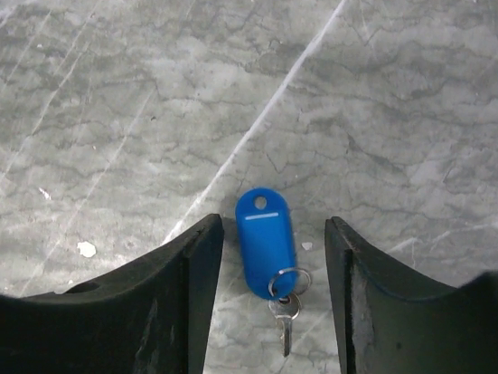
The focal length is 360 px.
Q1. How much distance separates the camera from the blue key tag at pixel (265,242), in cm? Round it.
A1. roughly 15 centimetres

